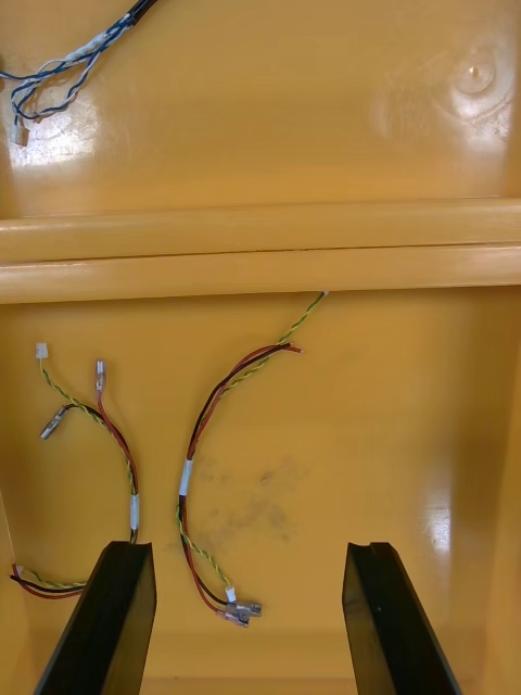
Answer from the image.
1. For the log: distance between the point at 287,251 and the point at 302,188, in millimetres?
70 millimetres
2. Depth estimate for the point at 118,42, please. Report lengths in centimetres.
19.5 centimetres
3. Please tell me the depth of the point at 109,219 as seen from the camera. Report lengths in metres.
0.157 metres
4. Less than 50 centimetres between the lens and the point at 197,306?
yes
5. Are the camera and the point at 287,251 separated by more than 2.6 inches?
yes
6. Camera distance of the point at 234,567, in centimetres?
26.7 centimetres
